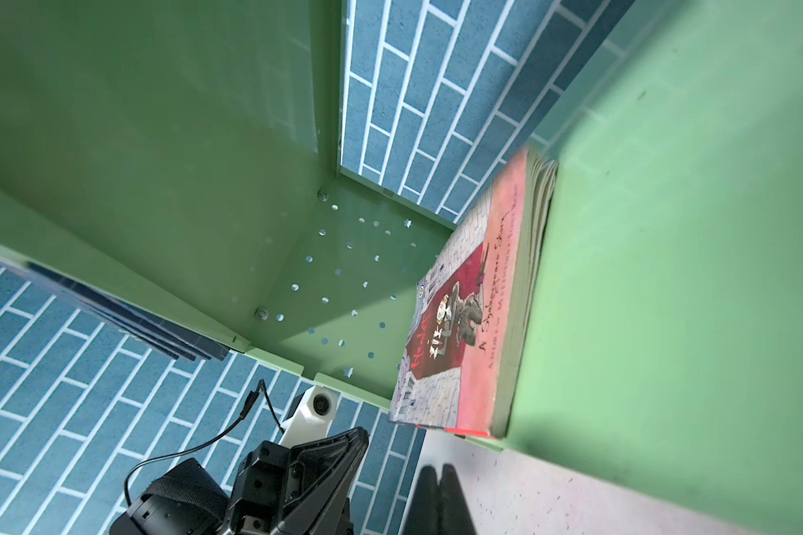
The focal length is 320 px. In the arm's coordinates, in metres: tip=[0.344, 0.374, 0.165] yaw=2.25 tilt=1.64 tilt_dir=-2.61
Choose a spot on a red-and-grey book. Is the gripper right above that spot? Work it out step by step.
Red-and-grey book: at (465, 338)
Going straight down, the gripper lands at: (508, 513)
Error right in the picture ≈ 0.015 m (measured parallel to the ground, though from here the point appears left of the landing spot)
Error up in the picture ≈ 0.079 m
Picture right, in the arm's axes = (cos(yaw), sin(yaw)) = (cos(2.25), sin(2.25)) = (-0.628, 0.778)
Picture up, in the arm's axes = (-sin(yaw), cos(yaw)) = (-0.778, -0.628)
Move = error right × picture right + error up × picture up = 0.015 × (-0.628, 0.778) + 0.079 × (-0.778, -0.628) = (-0.071, -0.038) m
Target = tip + move = (0.344, 0.374) + (-0.071, -0.038) = (0.273, 0.336) m
Length of the move = √((-0.071)² + (-0.038)²) = 0.081 m
Lined up (within 0.02 m)? 0.081 ≥ 0.02, so no
